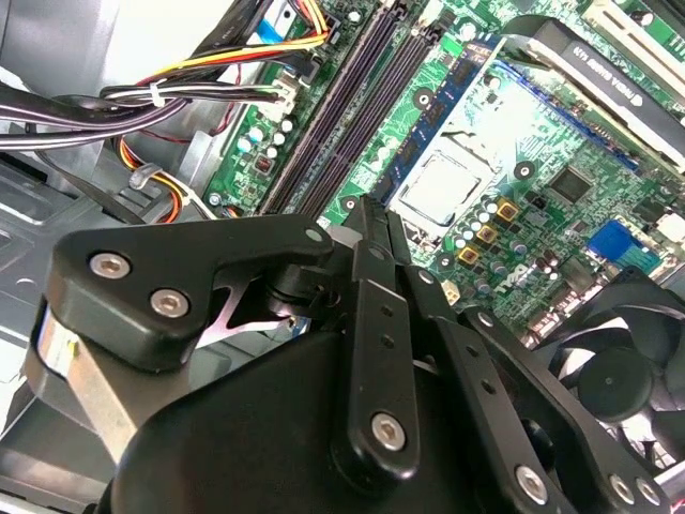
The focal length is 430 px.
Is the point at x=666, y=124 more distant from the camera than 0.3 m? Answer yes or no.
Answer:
no
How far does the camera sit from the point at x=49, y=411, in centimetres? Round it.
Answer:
22
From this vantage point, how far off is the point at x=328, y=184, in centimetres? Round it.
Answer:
26
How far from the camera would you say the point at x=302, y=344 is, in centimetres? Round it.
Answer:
8
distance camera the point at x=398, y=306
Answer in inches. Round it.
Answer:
4
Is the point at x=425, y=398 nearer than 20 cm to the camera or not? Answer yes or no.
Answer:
yes
